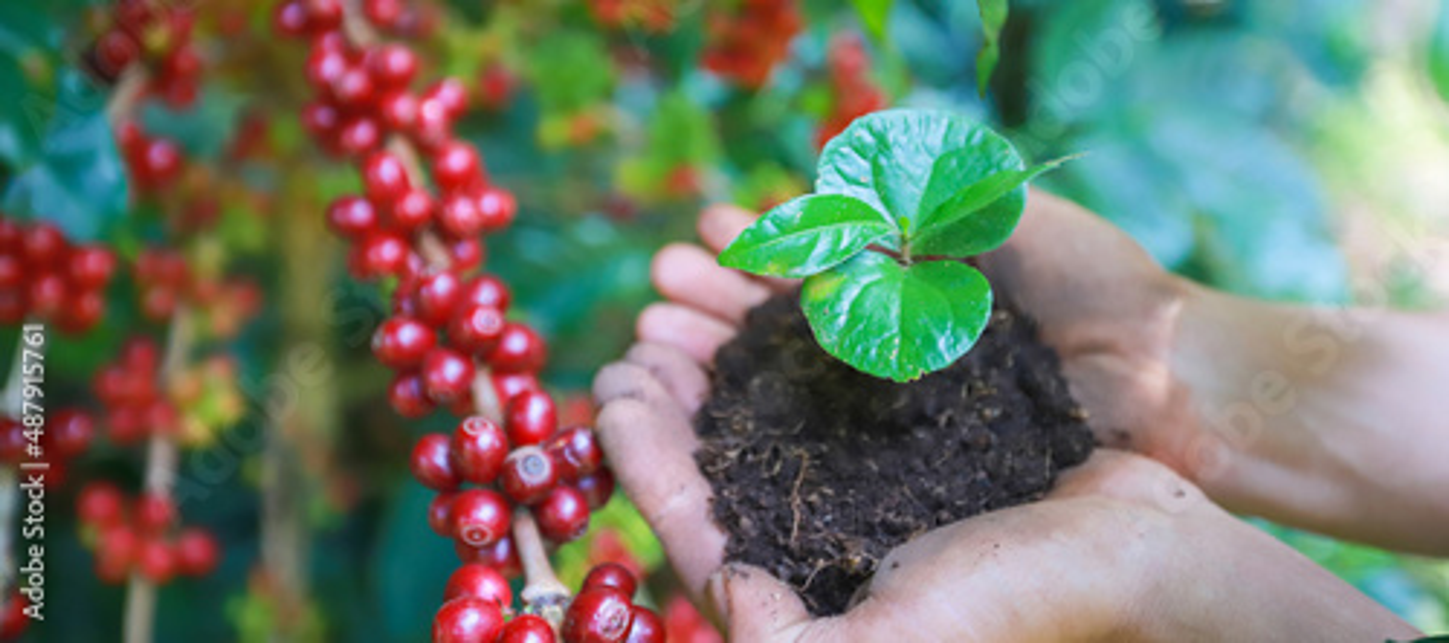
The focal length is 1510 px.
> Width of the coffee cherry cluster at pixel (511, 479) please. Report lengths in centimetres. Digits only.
4.7
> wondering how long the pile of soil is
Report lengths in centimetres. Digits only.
10.1
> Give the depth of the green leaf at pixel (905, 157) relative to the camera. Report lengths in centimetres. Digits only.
37.9
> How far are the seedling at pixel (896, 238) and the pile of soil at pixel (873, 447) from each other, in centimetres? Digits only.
5.9
